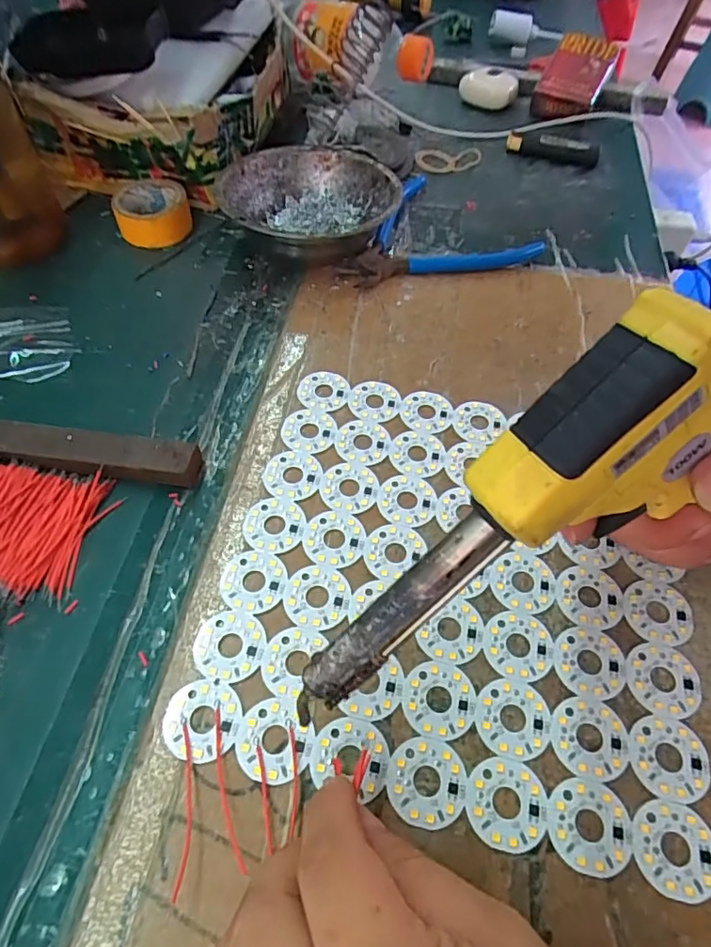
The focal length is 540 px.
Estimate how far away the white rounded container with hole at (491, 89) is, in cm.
53.2
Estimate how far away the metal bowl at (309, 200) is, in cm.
39.3
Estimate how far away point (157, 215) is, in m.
0.396
